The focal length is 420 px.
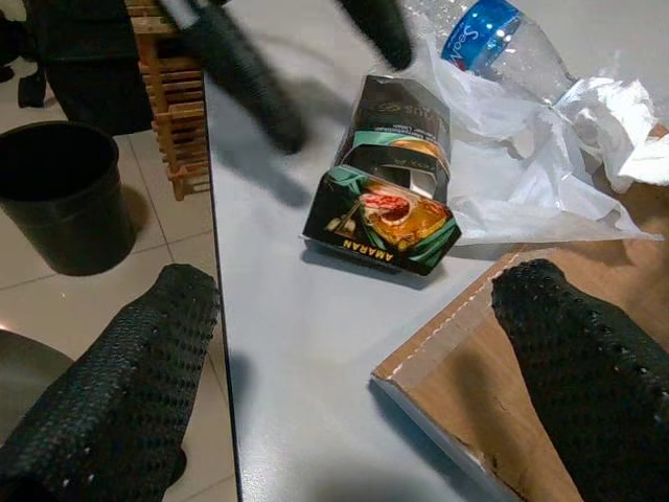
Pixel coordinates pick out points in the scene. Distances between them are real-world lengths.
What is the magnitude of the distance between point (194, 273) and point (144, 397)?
0.108ft

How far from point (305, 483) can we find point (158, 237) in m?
0.967

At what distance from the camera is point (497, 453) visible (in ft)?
0.368

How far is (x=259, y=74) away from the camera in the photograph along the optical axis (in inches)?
5.50

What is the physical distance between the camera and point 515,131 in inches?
8.02

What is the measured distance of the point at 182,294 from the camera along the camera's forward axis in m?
0.079

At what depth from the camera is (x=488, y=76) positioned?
0.227 meters

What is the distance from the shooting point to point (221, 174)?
7.05 inches

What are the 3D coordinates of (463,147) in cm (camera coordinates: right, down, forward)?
(6.4, -4.8, 20.6)

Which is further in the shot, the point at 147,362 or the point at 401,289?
the point at 401,289

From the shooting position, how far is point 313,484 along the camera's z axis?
0.355 feet

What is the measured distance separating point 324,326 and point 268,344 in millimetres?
19

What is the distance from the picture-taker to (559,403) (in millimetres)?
75

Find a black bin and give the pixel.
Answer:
[62, 192]

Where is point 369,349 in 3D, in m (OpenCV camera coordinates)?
(0.011, 0.034, 0.134)

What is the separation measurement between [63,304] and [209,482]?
477mm

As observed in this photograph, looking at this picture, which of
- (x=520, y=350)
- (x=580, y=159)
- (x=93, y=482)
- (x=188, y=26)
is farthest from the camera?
(x=580, y=159)

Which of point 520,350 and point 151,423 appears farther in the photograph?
point 520,350
